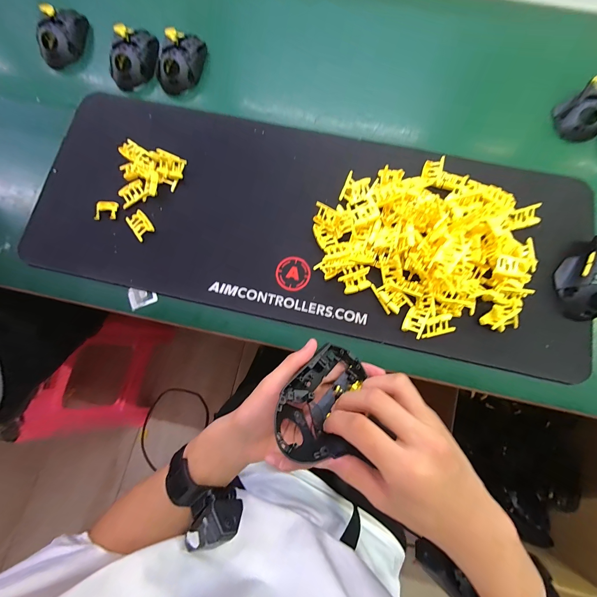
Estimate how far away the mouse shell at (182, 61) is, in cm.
46.4
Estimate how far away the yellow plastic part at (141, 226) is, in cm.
39.9
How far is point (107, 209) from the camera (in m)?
0.398
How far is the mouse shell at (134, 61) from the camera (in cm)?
47.6
